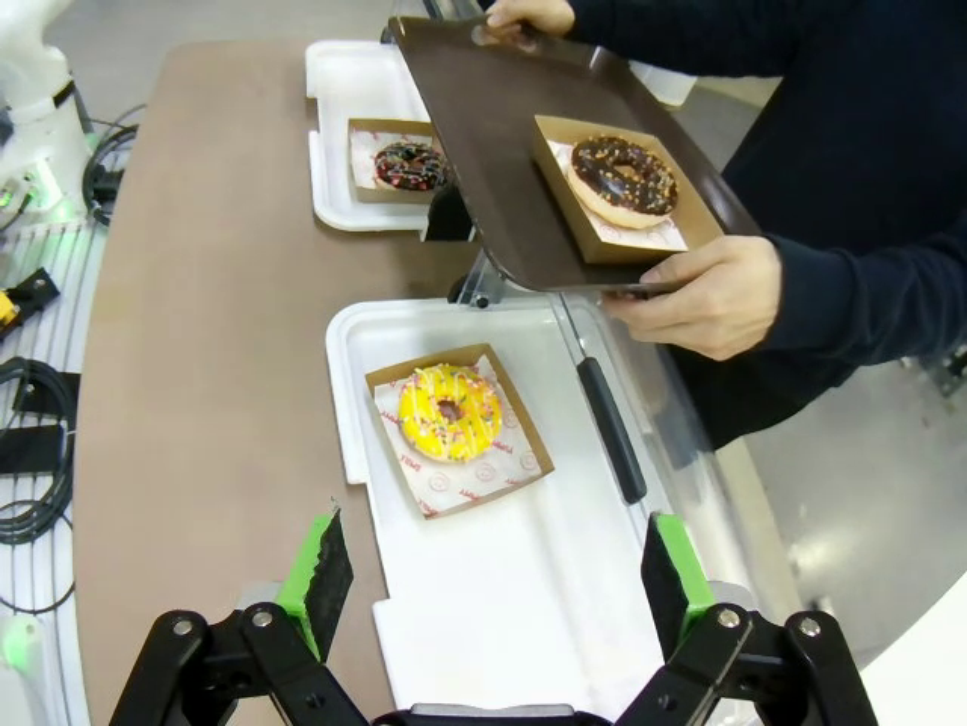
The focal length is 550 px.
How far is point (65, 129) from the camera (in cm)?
59.1
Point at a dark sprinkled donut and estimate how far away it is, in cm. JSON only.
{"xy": [626, 174], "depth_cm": 40.0}
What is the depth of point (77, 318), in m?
0.599
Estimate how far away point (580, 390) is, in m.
0.564
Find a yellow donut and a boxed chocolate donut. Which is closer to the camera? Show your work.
Yellow donut: at (447, 404), depth ≈ 48.7 cm
Boxed chocolate donut: at (609, 242), depth ≈ 36.7 cm
Compare the depths: 36.7 < 48.7
Closer: boxed chocolate donut
